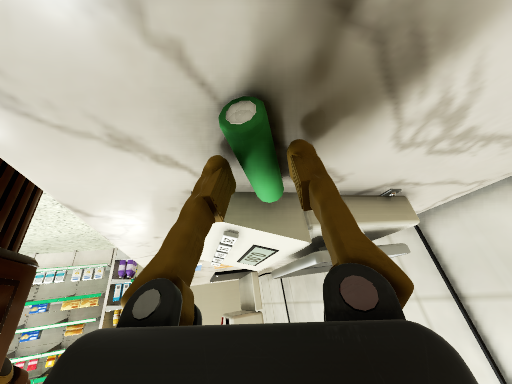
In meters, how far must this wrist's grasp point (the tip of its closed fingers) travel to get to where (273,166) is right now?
0.01

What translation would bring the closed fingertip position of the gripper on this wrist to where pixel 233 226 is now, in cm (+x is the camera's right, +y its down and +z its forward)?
(-2.5, 5.1, 5.8)

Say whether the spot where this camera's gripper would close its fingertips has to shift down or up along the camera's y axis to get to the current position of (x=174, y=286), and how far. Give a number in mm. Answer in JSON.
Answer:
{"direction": "down", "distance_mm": 49}

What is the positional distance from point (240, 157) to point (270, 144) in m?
0.02

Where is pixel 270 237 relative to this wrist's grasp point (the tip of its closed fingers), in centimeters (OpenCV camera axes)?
(1.3, 6.5, 7.0)

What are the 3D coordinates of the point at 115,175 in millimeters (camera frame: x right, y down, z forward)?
(-113, -13, 156)

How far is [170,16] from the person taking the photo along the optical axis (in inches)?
2.99

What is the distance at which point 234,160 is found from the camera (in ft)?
0.53

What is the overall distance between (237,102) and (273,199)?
0.09 m

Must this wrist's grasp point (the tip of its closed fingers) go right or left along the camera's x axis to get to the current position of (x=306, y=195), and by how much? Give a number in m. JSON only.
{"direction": "right", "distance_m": 0.024}

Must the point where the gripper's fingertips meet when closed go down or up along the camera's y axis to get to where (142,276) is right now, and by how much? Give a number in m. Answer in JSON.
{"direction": "down", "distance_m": 0.049}

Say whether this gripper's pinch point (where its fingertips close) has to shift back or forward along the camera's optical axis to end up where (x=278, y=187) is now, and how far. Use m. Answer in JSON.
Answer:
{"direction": "forward", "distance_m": 0.028}

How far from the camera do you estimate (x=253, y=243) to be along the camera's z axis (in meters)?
0.23

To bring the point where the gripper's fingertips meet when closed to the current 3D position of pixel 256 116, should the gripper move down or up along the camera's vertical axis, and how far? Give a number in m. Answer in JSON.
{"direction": "up", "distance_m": 0.022}

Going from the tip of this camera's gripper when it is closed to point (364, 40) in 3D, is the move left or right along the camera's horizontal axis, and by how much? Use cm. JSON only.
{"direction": "right", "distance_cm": 4.9}

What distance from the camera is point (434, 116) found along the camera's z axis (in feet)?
0.48

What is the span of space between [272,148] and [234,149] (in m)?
0.03

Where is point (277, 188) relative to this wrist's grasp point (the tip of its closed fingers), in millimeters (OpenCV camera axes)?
(15, 14, 27)

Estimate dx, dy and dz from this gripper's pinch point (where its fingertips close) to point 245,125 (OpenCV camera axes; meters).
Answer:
(-0.008, -0.017, -0.037)

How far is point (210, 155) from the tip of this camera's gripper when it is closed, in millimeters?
43
